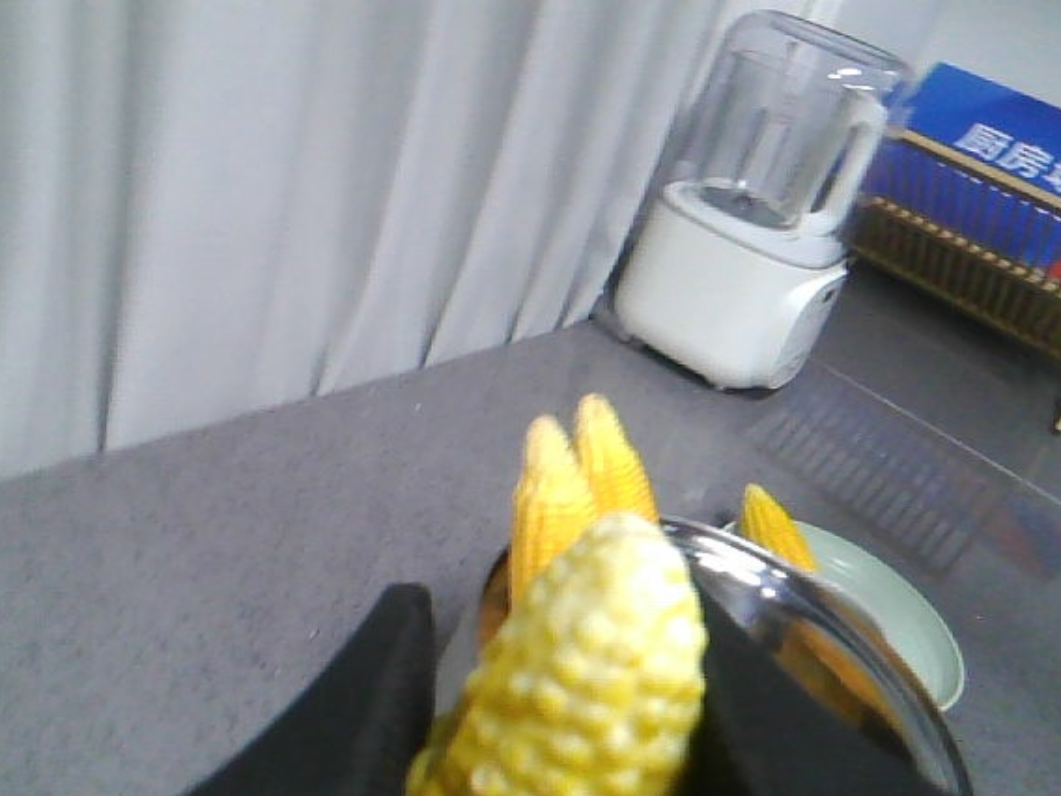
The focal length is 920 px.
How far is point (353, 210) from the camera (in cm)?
67.9
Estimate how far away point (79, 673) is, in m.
0.476
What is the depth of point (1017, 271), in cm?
132.1
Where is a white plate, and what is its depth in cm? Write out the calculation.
Location: (908, 621)
Endpoints: (820, 529), (963, 686)
Size in the image = sqrt((963 - 820)^2 + (686 - 529)^2) = 212 px
Real size ≈ 15.9 cm
Depth = focal length * real size / size in the image = 920 * 15.9 / 212 = 69.0 cm
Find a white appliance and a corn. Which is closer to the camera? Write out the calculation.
White appliance: pixel (735, 271), depth ≈ 93.8 cm
Corn: pixel (548, 793), depth ≈ 7.6 cm
Depths: 7.6 < 93.8
Closer to the camera: corn
